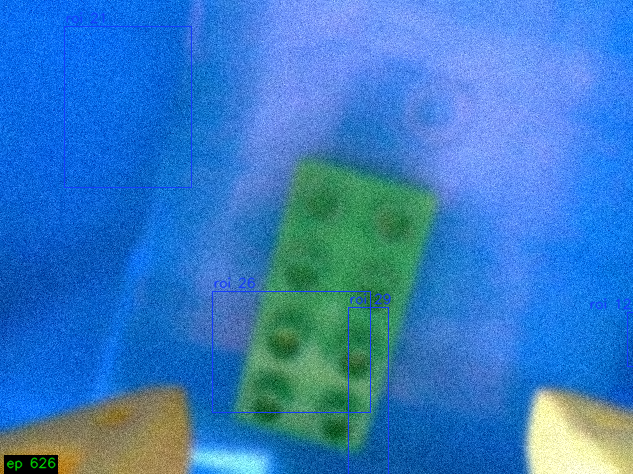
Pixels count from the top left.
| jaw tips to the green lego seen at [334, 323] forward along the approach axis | 4 centimetres |
